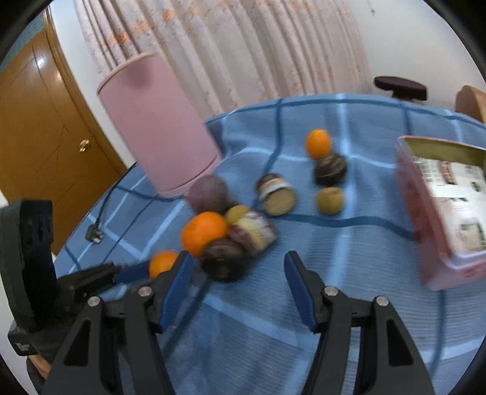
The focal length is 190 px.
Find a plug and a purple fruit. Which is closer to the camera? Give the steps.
Plug: pixel (94, 234), depth ≈ 29.2 cm
Purple fruit: pixel (207, 193), depth ≈ 19.1 cm
Comparison: 19.1 < 29.2
Closer to the camera: purple fruit
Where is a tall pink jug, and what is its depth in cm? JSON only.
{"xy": [157, 127], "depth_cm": 22.7}
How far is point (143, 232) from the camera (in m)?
0.245
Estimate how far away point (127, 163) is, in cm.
92.1
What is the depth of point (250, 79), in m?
0.945
